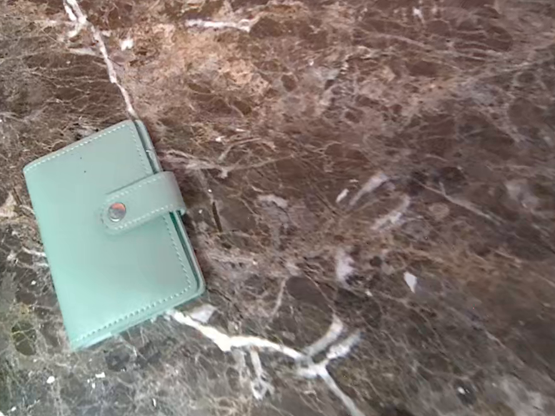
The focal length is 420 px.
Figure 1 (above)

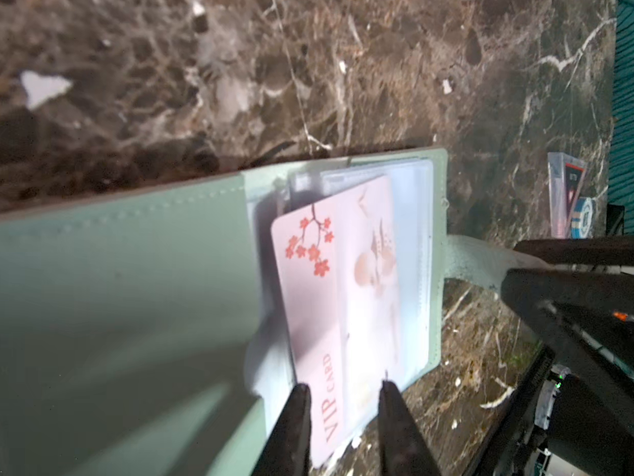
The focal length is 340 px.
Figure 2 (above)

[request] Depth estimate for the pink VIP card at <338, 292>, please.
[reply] Maybe 12.0cm.
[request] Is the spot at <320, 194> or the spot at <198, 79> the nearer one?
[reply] Should be the spot at <198, 79>.
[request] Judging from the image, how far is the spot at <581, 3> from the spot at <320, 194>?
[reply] Estimated: 29.7cm.
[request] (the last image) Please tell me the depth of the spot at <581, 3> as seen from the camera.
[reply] I'd estimate 24.4cm.
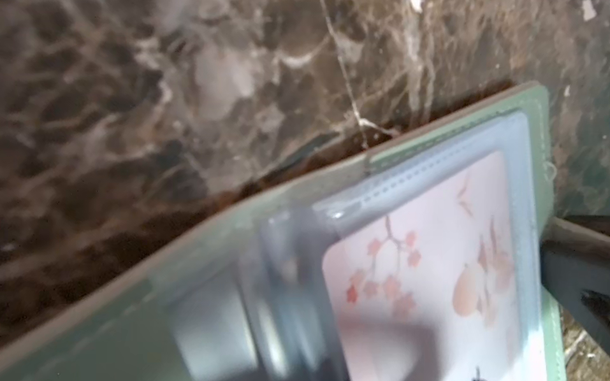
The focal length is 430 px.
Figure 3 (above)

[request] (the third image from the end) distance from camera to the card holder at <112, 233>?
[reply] 21.7cm or so.
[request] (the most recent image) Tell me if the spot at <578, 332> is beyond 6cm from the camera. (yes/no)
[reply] Yes
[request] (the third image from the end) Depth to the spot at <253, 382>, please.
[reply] Approximately 21.6cm.
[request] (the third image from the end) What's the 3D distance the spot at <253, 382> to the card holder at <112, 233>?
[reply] Straight line: 10.2cm.
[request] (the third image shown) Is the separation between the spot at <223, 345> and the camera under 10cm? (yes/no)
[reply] Yes
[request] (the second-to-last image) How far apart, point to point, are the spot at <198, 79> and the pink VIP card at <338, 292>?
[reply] Somewhere around 7.5cm.
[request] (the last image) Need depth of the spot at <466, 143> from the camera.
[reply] I'd say 9.6cm.
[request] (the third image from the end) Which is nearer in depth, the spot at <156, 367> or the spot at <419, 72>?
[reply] The spot at <156, 367> is closer.
